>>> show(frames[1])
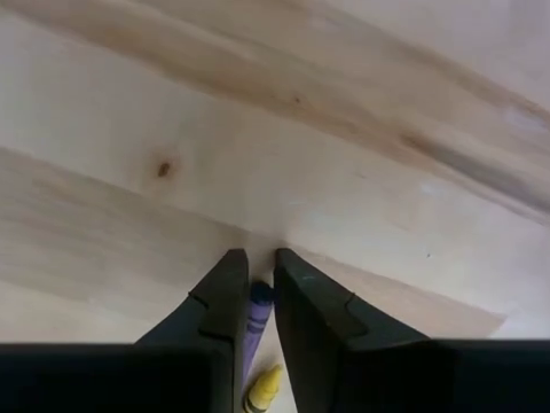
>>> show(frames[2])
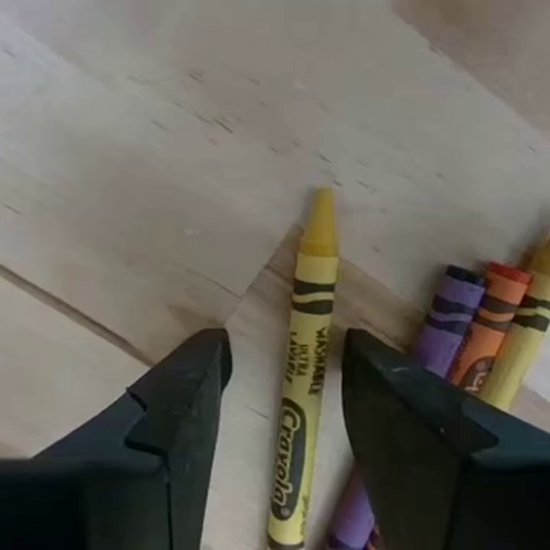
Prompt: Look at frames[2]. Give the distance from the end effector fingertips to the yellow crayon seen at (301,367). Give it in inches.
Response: 0.2 inches

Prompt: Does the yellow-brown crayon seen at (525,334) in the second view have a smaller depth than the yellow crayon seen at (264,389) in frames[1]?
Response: Yep

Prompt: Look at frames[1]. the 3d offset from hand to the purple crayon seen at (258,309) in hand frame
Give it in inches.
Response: Left: 0.1 inches / down: 0.5 inches / back: 0.1 inches

